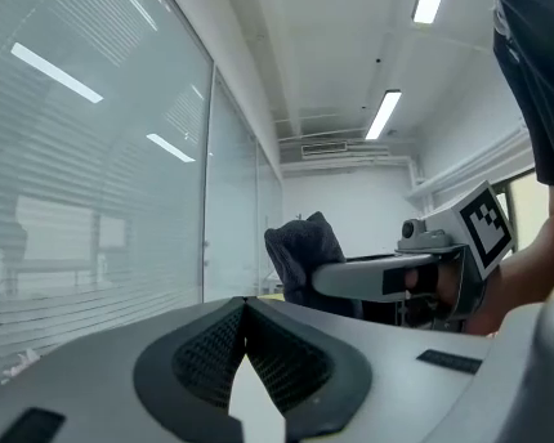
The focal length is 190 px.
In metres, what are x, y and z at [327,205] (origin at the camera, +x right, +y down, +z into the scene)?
(0.991, -0.304, 3.800)

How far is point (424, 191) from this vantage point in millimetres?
3283

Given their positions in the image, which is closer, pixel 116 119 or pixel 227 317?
pixel 227 317

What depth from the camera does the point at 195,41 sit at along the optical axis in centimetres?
79.0

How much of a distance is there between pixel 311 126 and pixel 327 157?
67.0cm

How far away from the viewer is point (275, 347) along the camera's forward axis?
0.083 meters

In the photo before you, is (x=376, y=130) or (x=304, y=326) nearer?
(x=304, y=326)

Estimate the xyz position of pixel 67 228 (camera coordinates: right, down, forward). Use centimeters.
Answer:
(-47.4, 2.9, 29.8)

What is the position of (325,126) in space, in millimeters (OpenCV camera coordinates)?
(945, -1748, 3420)

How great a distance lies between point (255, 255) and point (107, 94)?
1643 millimetres

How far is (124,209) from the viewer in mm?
470

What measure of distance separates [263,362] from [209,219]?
0.952m

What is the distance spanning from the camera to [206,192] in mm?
952

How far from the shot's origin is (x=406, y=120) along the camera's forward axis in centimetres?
293.0

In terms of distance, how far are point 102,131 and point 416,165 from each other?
177.94 inches

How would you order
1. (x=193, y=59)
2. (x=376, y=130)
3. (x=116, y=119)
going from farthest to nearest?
(x=376, y=130) > (x=193, y=59) > (x=116, y=119)

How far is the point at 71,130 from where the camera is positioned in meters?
0.281

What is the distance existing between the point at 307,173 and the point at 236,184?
2.811 m

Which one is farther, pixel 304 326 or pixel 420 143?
pixel 420 143

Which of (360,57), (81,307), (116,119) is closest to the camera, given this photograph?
(81,307)

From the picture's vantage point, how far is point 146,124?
533 mm

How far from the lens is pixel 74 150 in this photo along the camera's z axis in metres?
0.297

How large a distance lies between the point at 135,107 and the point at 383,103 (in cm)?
260.9
